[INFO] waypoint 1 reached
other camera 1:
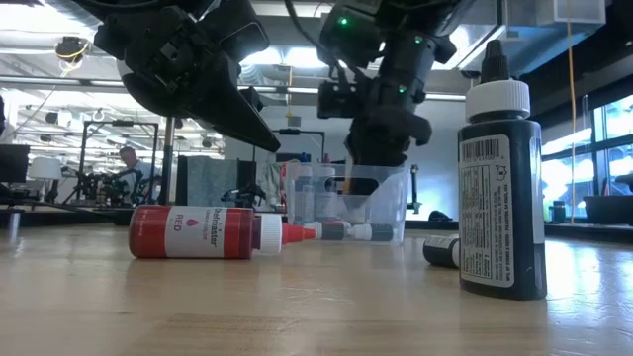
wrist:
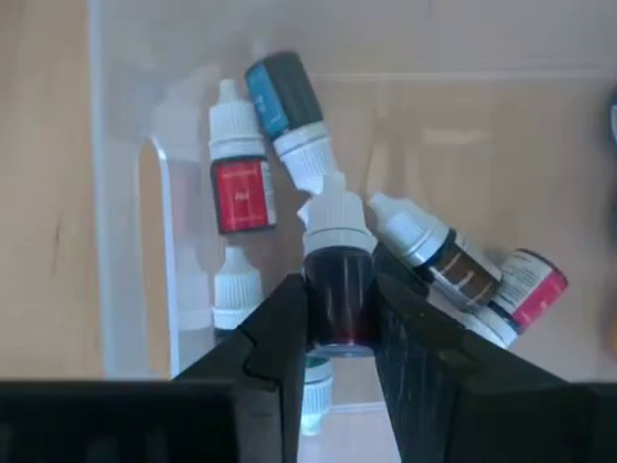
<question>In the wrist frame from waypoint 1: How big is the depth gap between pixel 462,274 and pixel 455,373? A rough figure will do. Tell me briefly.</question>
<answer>With pixel 455,373 set to zero depth, pixel 462,274 sits at 7cm.</answer>
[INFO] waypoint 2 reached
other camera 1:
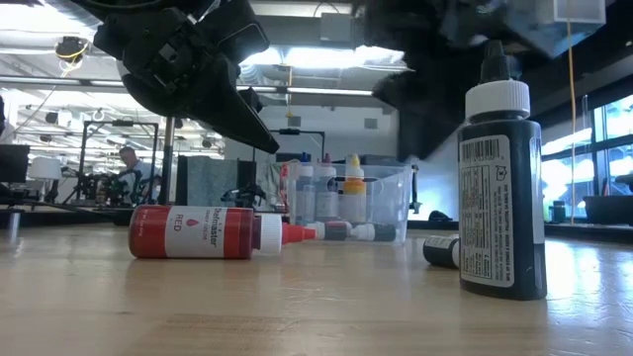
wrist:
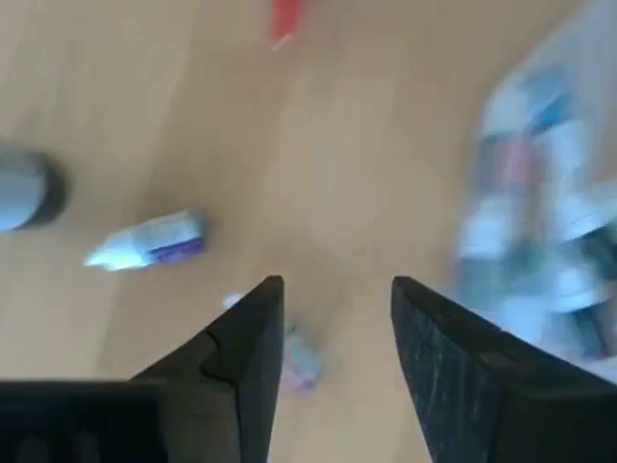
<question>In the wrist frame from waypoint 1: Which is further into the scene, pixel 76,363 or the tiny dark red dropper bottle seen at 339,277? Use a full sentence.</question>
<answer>Between pixel 76,363 and the tiny dark red dropper bottle seen at 339,277, the object deeper in the scene is pixel 76,363.</answer>
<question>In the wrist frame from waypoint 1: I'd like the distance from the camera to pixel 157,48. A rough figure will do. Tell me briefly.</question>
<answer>Pixel 157,48 has a depth from the camera of 14cm.</answer>
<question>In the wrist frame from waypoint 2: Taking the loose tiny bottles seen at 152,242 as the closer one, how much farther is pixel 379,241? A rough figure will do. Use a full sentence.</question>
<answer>Relative to the loose tiny bottles seen at 152,242, pixel 379,241 is further back by 3cm.</answer>
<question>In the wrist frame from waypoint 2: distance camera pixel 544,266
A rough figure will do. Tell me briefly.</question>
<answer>The estimated depth of pixel 544,266 from the camera is 17cm.</answer>
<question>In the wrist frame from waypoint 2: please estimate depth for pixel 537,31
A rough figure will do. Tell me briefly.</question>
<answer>The z-distance from the camera to pixel 537,31 is 19cm.</answer>
